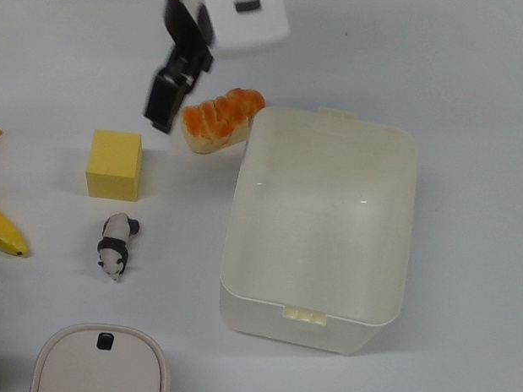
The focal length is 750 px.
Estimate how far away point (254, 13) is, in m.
0.59
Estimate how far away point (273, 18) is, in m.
0.59
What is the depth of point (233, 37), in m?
0.58
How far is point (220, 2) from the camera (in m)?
0.58
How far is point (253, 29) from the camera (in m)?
0.58
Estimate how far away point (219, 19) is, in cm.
58.0
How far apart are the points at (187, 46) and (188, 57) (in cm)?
1.2
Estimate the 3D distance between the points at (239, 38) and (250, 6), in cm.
2.8
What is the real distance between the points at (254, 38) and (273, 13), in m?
0.03
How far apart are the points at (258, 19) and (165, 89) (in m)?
0.12
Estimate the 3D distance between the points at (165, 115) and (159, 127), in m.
0.05
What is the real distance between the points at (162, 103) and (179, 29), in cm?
6.9
